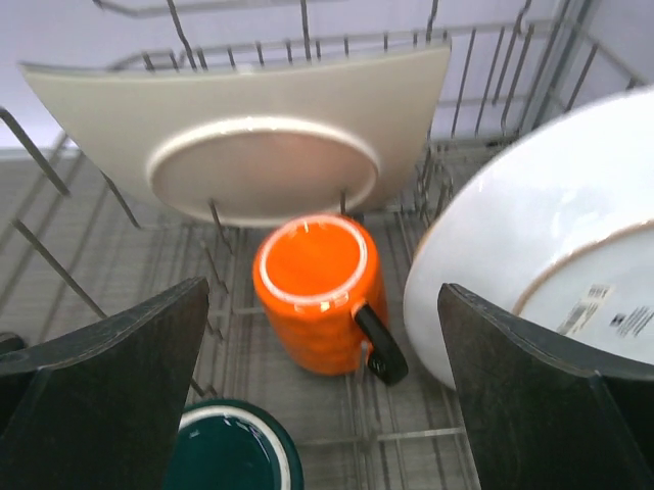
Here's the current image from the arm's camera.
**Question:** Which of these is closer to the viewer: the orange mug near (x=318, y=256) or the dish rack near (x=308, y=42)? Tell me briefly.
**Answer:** The orange mug is in front.

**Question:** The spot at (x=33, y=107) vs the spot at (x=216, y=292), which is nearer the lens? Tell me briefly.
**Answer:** Going with the spot at (x=216, y=292).

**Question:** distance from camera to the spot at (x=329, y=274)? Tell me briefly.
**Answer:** Roughly 10.0 inches.

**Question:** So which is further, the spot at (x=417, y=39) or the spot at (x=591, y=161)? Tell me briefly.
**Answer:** The spot at (x=417, y=39).

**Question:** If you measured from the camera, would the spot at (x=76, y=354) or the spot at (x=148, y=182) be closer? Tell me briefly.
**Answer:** The spot at (x=76, y=354) is in front.

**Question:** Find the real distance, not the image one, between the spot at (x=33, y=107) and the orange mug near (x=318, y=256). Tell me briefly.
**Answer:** Looks like 20.4 inches.

